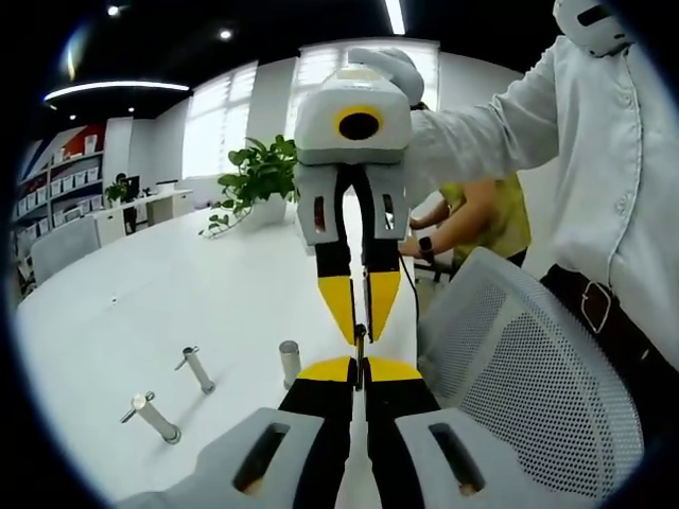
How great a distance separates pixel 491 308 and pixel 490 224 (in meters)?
0.51

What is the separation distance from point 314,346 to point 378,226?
0.21 m

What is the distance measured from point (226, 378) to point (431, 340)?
0.921 feet

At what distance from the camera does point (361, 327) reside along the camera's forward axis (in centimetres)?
13.9

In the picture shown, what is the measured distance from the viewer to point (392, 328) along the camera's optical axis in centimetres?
33.2

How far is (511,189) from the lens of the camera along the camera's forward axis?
1.920 ft

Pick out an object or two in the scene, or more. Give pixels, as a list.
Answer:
- grey mesh chair (521, 391)

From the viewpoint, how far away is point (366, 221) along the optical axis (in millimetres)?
158

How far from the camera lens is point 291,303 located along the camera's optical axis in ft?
1.21

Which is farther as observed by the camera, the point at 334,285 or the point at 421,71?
the point at 421,71

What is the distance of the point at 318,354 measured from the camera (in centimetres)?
26.8

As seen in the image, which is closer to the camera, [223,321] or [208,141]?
[223,321]

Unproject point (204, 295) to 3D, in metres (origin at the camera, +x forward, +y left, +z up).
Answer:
(0.350, 0.287, -0.070)

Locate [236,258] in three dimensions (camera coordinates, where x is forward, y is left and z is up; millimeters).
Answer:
(521, 309, 0)

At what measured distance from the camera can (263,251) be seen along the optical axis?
0.58 m

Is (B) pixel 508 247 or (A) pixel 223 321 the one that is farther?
(B) pixel 508 247

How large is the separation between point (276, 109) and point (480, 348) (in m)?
3.02

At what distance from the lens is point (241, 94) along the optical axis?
228.8cm
